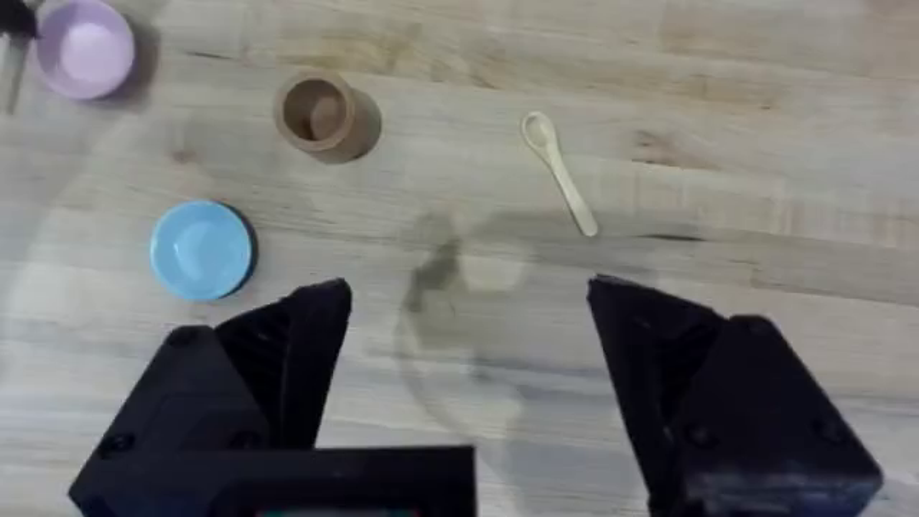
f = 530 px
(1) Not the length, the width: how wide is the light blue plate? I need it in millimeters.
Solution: 80 mm
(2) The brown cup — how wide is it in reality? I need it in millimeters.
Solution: 54 mm
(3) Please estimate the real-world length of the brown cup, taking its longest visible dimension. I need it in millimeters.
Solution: 79 mm
